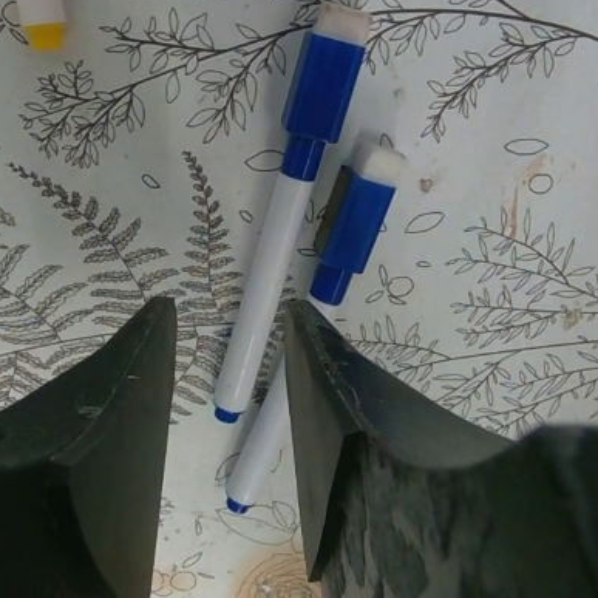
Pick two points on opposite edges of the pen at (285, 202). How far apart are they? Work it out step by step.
Physical size ≈ 11.0 cm
Edge pixels: (219, 418), (346, 8)
Apparent size = √((346 − 219)² + (418 − 8)²) = 429 px
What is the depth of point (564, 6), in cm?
16.0
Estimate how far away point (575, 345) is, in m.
0.191
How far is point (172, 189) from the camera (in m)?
0.169
